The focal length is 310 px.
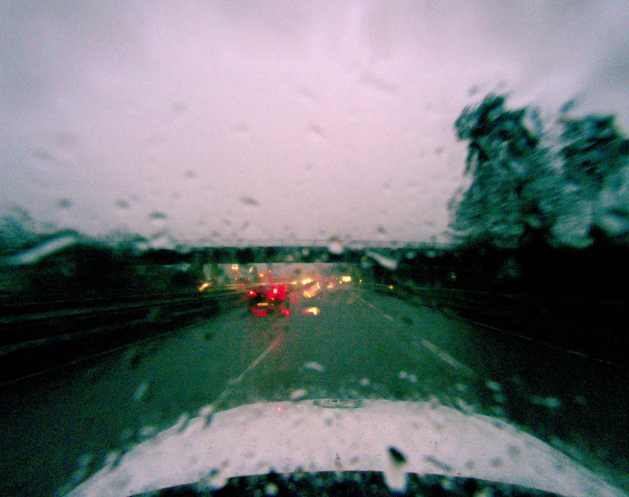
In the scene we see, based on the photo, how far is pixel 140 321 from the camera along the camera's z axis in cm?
1162

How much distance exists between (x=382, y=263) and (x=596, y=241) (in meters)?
26.8

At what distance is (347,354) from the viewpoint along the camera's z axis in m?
6.29

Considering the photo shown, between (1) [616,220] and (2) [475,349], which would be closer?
(2) [475,349]

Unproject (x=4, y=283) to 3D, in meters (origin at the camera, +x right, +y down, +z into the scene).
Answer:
(-35.22, 4.10, 37.95)

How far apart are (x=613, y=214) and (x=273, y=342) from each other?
135ft

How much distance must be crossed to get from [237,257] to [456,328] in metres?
42.4

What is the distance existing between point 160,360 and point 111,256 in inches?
1921

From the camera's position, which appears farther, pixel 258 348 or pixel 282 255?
pixel 282 255

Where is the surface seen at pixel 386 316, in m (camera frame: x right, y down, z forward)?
(3.03, 2.80, 12.81)

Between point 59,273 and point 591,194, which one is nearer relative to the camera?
point 591,194

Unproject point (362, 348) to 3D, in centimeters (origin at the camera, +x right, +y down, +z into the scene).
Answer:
(105, 216, 671)

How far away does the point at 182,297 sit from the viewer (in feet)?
44.3

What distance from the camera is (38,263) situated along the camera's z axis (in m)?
44.3

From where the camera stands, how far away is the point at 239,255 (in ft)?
160

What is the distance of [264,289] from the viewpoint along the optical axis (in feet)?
45.8

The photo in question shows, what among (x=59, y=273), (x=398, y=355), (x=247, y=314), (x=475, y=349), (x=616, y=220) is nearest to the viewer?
(x=398, y=355)

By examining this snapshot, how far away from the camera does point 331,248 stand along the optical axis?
47.6 m

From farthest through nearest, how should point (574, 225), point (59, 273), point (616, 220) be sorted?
point (59, 273) > point (616, 220) > point (574, 225)

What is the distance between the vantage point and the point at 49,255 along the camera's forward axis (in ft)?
148

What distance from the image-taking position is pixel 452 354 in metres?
6.03

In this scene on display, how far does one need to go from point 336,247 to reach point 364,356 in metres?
41.6

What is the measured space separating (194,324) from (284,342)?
5.53 metres
